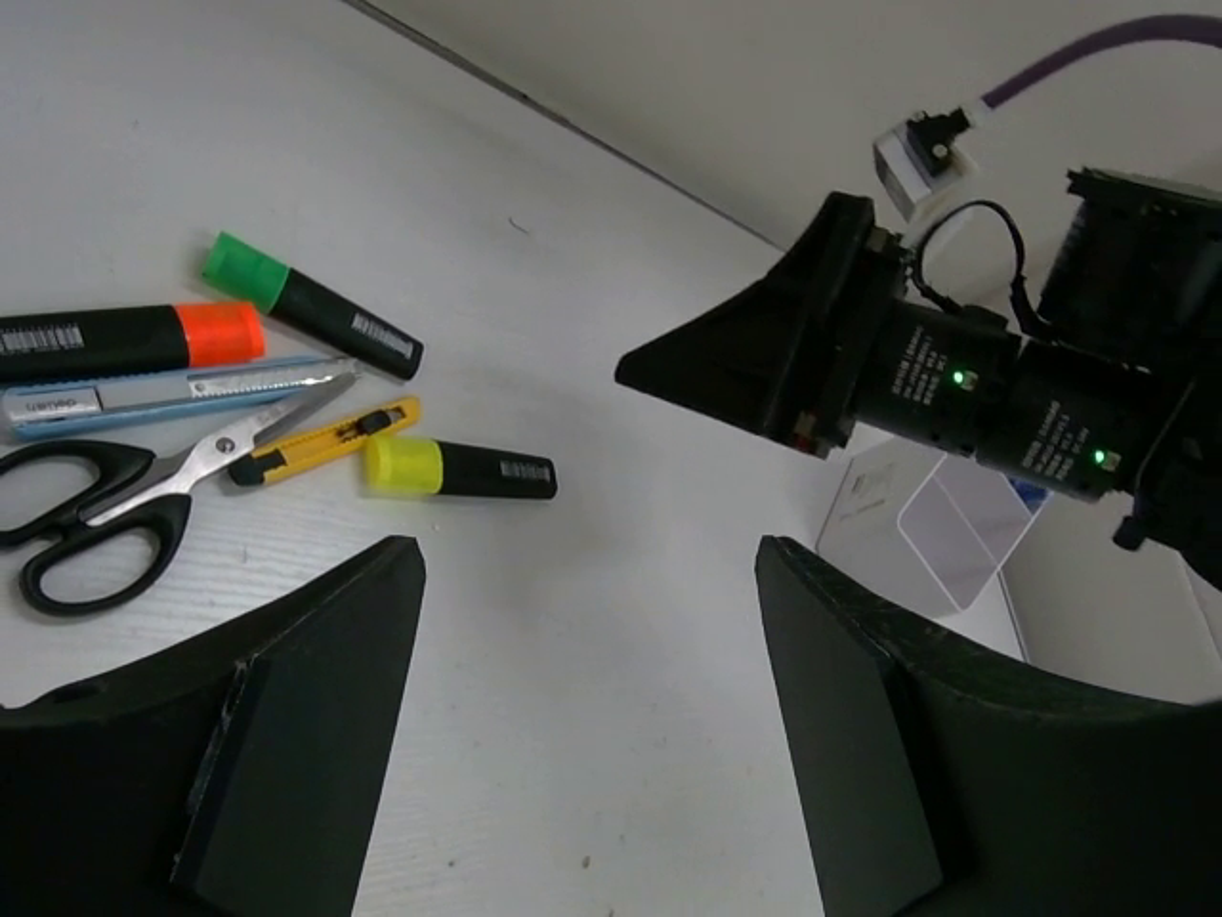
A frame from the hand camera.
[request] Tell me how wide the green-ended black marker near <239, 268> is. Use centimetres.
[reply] 2.4 centimetres, roughly.
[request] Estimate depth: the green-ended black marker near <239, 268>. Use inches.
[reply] Its depth is about 12.9 inches.
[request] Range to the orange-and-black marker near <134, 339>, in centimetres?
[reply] 28.9 centimetres or so.
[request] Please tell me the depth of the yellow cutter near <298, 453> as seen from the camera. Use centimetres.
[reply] Looks like 32.5 centimetres.
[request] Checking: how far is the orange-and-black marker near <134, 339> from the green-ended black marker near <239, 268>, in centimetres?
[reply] 5.9 centimetres
